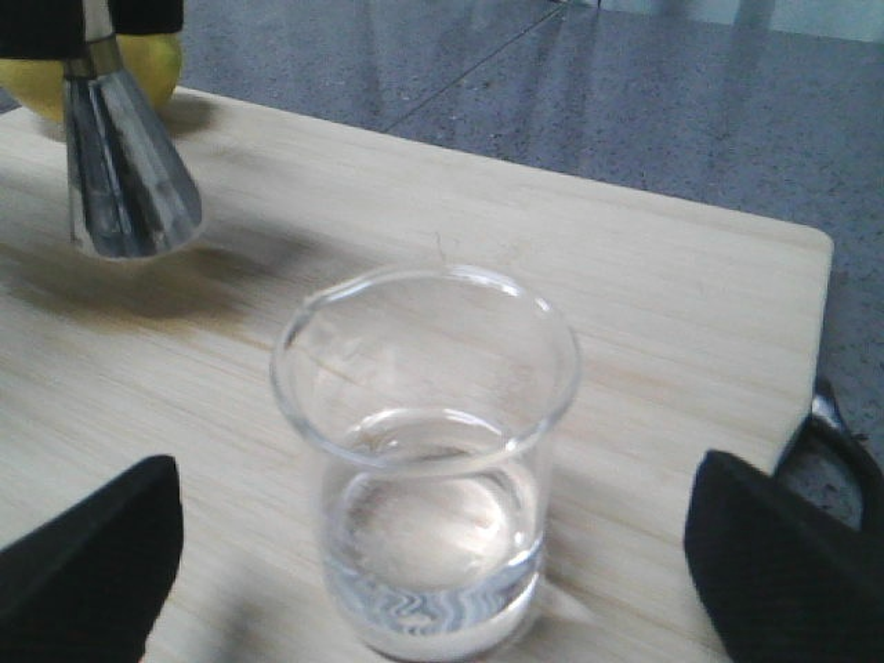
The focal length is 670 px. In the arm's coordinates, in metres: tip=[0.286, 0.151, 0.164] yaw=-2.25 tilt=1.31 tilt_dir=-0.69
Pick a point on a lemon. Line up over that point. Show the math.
Lemon: pixel (152, 55)
Going straight down, the gripper lands at: (449, 600)
Gap right in the picture ≈ -0.123 m
Gap up in the picture ≈ 0.230 m
Picture right, in the arm's axes = (cos(yaw), sin(yaw)) = (cos(-2.25), sin(-2.25)) = (-0.628, -0.778)
Picture up, in the arm's axes = (-sin(yaw), cos(yaw)) = (0.778, -0.628)
Move = gap right · picture right + gap up · picture up = -0.123 · (-0.628, -0.778) + 0.230 · (0.778, -0.628) = (0.256, -0.049) m
Target = tip + move = (0.286, 0.151) + (0.256, -0.049) = (0.542, 0.102) m
Distance to move = √(0.256² + (-0.049)²) = 0.261 m
Already lined up (within 0.02 m)? 0.261 ≥ 0.02, so no
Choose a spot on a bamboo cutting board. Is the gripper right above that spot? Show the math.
Bamboo cutting board: pixel (692, 303)
Going straight down, the gripper lands at: (449, 600)
Gap right in the picture ≈ 0.080 m
Gap up in the picture ≈ 0.099 m
Picture right, in the arm's axes = (cos(yaw), sin(yaw)) = (cos(-2.25), sin(-2.25)) = (-0.628, -0.778)
Picture up, in the arm's axes = (-sin(yaw), cos(yaw)) = (0.778, -0.628)
Move = gap right · picture right + gap up · picture up = 0.080 · (-0.628, -0.778) + 0.099 · (0.778, -0.628) = (0.027, -0.124) m
Target = tip + move = (0.286, 0.151) + (0.027, -0.124) = (0.313, 0.027) m
Distance to move = √(0.027² + (-0.124)²) = 0.127 m
Lined up (within 0.02 m)? 0.127 ≥ 0.02, so no
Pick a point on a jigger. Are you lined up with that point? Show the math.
Jigger: pixel (136, 207)
Going straight down, the gripper lands at: (449, 600)
Gap right in the picture ≈ -0.088 m
Gap up in the picture ≈ 0.103 m
Picture right, in the arm's axes = (cos(yaw), sin(yaw)) = (cos(-2.25), sin(-2.25)) = (-0.628, -0.778)
Picture up, in the arm's axes = (-sin(yaw), cos(yaw)) = (0.778, -0.628)
Move = gap right · picture right + gap up · picture up = -0.088 · (-0.628, -0.778) + 0.103 · (0.778, -0.628) = (0.135, 0.004) m
Target = tip + move = (0.286, 0.151) + (0.135, 0.004) = (0.421, 0.155) m
Distance to move = √(0.135² + 0.004²) = 0.135 m
Lined up (within 0.02 m)? 0.135 ≥ 0.02, so no
